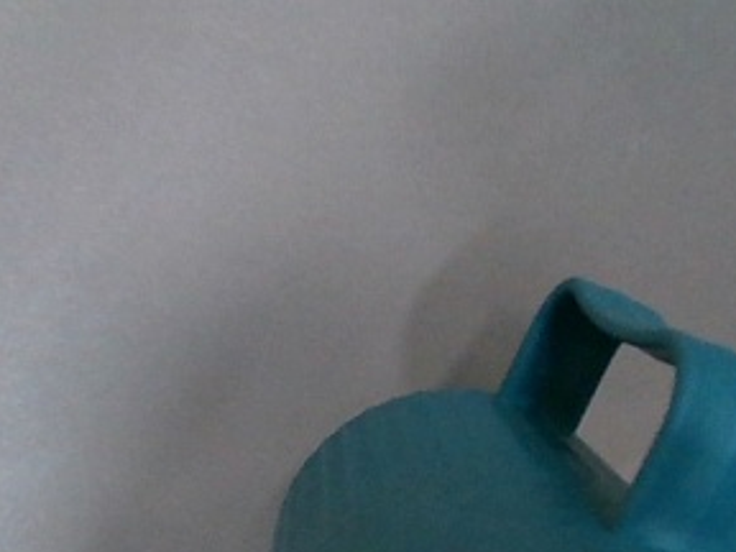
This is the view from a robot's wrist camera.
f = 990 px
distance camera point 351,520 Estimated at 15.0 cm.
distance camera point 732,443 Estimated at 12.3 cm.
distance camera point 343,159 Estimated at 25.4 cm.
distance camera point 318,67 Estimated at 24.8 cm.
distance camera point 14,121 Estimated at 25.0 cm.
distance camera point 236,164 Estimated at 25.4 cm.
